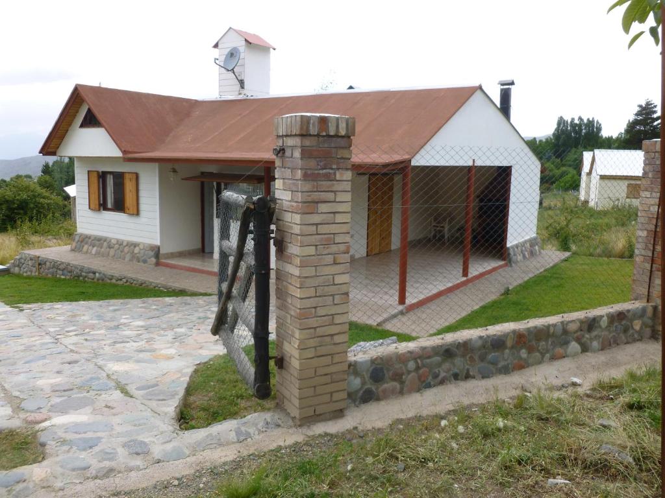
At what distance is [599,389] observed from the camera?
5012mm

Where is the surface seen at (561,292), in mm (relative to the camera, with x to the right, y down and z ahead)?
(4298, 823, 11109)

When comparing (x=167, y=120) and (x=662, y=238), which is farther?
(x=167, y=120)

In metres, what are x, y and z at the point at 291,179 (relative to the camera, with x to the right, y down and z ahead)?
(-0.29, -0.48, 4.10)

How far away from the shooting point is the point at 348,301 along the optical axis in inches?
168

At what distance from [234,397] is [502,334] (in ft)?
8.00

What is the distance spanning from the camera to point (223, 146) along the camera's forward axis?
13.1 meters

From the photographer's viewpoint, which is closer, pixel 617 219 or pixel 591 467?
pixel 591 467

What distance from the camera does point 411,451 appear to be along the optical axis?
3.76 m

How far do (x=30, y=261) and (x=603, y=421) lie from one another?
15.1 m

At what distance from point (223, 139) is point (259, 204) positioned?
9959 mm

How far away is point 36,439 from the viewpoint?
3.99 m

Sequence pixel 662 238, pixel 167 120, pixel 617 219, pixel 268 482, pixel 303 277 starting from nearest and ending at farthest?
1. pixel 662 238
2. pixel 268 482
3. pixel 303 277
4. pixel 167 120
5. pixel 617 219

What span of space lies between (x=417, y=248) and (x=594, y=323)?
9471 millimetres

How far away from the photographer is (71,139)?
15.3m

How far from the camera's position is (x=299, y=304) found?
407 centimetres

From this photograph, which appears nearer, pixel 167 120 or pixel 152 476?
pixel 152 476

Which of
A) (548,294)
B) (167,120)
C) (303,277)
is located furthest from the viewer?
(167,120)

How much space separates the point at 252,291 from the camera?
8.45 m

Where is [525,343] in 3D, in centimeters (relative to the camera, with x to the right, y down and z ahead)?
(180, 88, 554)

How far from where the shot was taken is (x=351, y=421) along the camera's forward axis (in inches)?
170

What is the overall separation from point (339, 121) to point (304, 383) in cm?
184

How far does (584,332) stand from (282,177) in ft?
12.3
